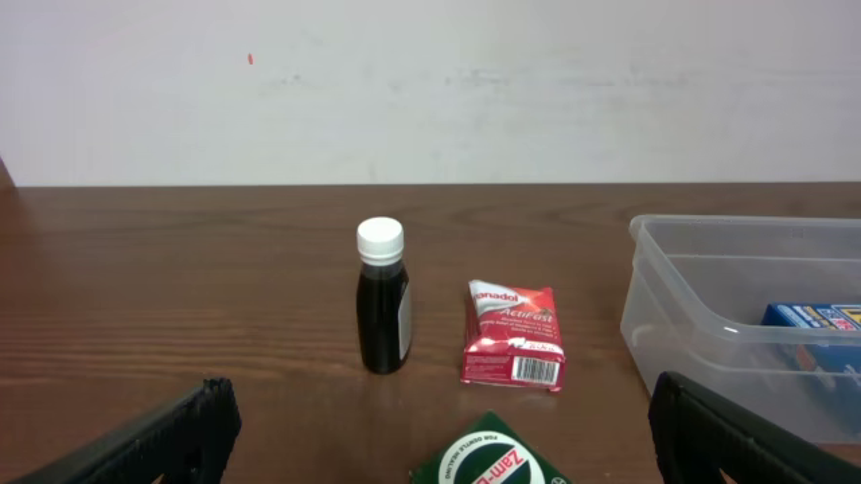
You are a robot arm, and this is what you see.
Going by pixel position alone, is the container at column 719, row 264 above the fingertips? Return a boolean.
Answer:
true
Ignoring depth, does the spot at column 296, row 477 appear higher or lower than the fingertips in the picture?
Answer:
lower
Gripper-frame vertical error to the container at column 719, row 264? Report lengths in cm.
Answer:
down: 7.7
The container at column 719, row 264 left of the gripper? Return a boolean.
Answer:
false
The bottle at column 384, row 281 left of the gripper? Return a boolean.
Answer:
true
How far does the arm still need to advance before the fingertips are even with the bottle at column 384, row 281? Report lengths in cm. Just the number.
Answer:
17.3
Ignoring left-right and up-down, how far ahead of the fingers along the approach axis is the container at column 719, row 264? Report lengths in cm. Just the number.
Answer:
20.0
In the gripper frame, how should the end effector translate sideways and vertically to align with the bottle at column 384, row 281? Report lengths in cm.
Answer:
left: 3.1 and down: 7.5
